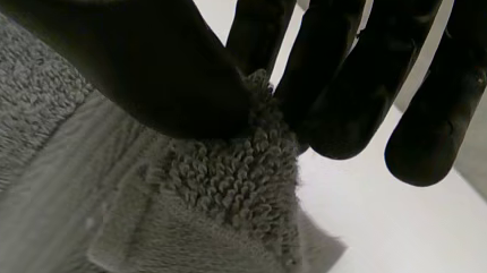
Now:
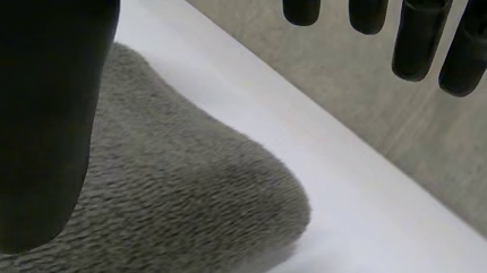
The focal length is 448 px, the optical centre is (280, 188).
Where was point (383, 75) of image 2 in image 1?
out of view
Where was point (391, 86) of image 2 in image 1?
out of view
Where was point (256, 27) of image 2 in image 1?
out of view
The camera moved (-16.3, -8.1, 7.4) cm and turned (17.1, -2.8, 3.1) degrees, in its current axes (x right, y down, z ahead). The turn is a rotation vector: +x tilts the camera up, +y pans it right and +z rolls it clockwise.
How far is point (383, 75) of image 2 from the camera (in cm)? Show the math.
In image 1: out of view, so can't triangulate
Depth by eye ≈ 63.1 cm
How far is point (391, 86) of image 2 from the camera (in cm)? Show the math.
In image 1: out of view, so can't triangulate
Depth by eye ≈ 62.7 cm
